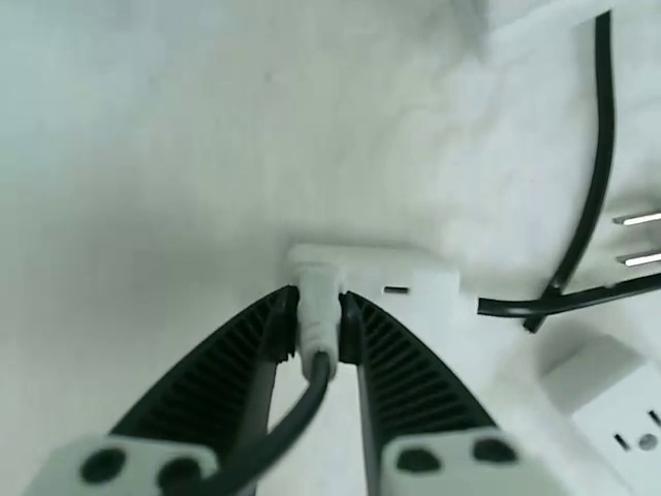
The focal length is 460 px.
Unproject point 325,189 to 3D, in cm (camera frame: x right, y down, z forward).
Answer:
(-0.5, -1.7, 13.5)

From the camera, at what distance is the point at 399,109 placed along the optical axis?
13.2 centimetres

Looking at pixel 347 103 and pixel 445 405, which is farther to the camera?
pixel 347 103

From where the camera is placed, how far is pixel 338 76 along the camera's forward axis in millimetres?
130

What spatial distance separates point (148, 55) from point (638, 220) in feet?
0.493

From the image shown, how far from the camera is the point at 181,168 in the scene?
13.1 cm

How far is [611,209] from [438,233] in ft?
0.175

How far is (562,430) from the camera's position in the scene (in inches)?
6.08

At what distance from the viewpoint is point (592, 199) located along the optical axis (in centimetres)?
13.9

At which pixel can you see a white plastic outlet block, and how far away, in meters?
[413, 282], 0.138 meters

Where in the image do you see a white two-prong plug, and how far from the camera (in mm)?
[313, 335], 118 mm

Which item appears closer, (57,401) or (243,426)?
(243,426)

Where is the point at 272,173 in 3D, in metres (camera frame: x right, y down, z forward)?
(-0.020, -0.022, 0.133)

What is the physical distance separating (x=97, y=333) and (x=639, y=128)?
17.1 cm

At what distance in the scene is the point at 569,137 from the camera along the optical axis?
137mm

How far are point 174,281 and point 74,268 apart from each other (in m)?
0.028

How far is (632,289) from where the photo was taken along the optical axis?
5.57 inches

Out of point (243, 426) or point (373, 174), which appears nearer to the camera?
point (243, 426)

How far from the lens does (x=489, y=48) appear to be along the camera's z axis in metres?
0.131
